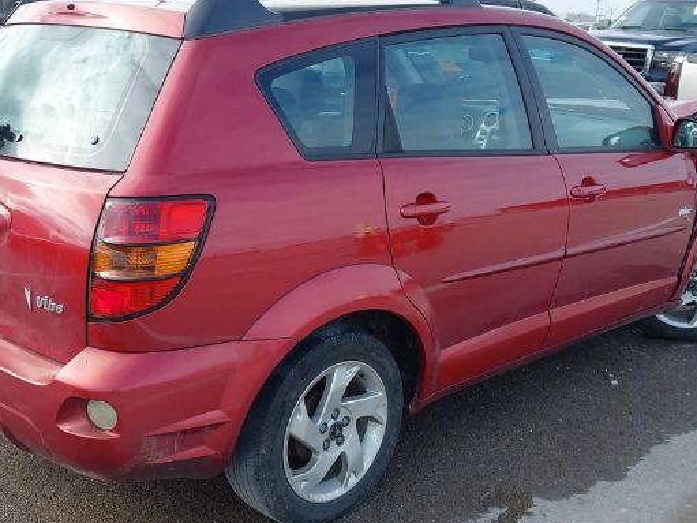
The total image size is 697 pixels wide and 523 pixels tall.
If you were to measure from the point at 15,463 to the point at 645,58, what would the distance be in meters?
9.99

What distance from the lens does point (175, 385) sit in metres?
2.57

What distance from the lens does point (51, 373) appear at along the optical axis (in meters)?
2.63

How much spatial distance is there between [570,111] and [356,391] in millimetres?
1535

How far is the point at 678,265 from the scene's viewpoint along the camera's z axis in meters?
4.54

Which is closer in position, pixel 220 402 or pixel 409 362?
pixel 220 402

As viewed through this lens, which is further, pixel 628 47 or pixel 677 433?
pixel 628 47

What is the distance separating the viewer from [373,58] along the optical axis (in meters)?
3.11

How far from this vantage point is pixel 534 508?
335 cm

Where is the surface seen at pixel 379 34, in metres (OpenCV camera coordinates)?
(0.11, -0.76, 3.15)

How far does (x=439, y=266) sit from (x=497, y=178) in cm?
43

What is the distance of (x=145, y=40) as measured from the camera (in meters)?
2.81

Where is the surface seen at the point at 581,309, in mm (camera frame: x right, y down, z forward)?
(1008, 207, 3999)

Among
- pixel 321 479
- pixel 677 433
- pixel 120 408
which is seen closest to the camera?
pixel 120 408

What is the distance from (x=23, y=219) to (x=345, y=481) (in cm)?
138

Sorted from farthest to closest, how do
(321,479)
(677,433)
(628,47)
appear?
(628,47) > (677,433) > (321,479)

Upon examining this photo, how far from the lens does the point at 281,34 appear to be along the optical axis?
2.88 m

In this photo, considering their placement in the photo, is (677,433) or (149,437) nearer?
(149,437)

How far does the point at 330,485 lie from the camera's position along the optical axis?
3.17 meters

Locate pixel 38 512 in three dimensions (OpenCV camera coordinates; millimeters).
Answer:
(-1071, 868, 3174)

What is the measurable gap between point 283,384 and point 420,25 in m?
1.38

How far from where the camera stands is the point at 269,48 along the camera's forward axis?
284 centimetres

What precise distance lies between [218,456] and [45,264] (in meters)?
0.75
